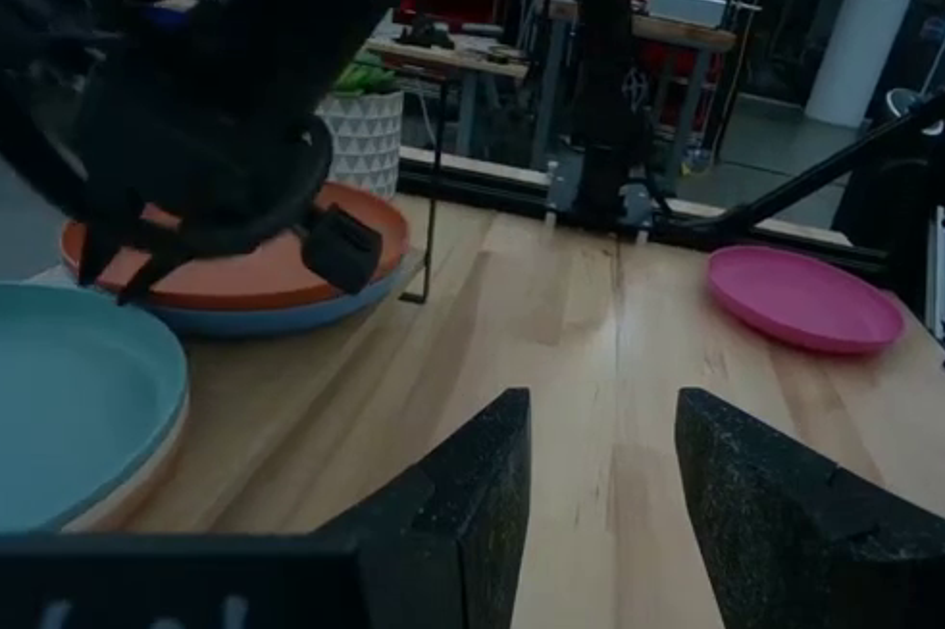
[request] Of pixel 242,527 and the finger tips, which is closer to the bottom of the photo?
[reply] Pixel 242,527.
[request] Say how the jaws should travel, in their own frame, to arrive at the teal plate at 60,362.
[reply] Left: 0.265 m, down: 0.075 m, forward: 0.189 m.
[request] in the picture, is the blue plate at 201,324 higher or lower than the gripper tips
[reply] Higher.
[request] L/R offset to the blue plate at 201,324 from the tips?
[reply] Left: 0.208 m.
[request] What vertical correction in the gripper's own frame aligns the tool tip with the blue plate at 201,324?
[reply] Down: 0.067 m.
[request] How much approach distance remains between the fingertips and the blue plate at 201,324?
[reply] 0.222 m.
